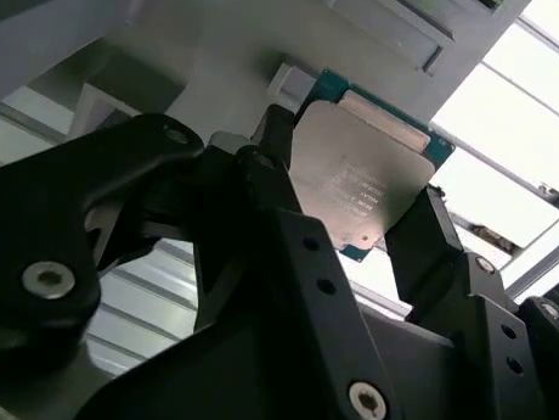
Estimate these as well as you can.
Say the depth of point 486,218.
[a] 65.3cm
[b] 26.3cm
[c] 41.5cm
b
distance camera point 543,352
[a] 2.9cm
[b] 18.2cm
[c] 9.8cm
[d] 5.3cm
c
How far into the scene is point 117,163, counting from the camera?
[a] 4.6cm
[b] 9.0cm
b
Where along the depth axis is point 404,242, counting from the camera?
[a] 30.8cm
[b] 14.1cm
[c] 6.5cm
[d] 67.0cm
b
Point 344,363 further away than point 359,280?
[a] Yes
[b] No
b
